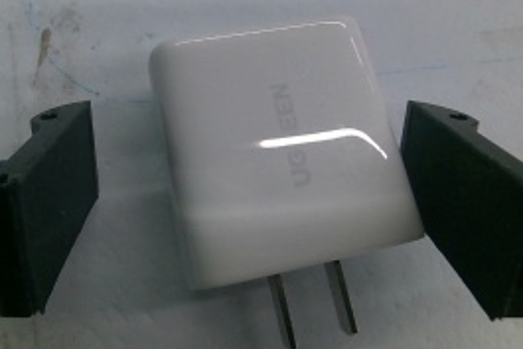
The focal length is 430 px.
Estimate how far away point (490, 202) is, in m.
0.07
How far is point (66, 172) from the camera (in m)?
0.08
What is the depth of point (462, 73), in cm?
12.2
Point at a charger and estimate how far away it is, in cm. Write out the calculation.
Location: (291, 194)
Opposite edges: (175, 205), (401, 162)
Size in pixels = sqrt((401 - 175)^2 + (205 - 162)^2) = 230 px
Actual size ≈ 4.5 cm
Depth = focal length * actual size / size in pixels = 430 * 4.5 / 230 = 8.4 cm
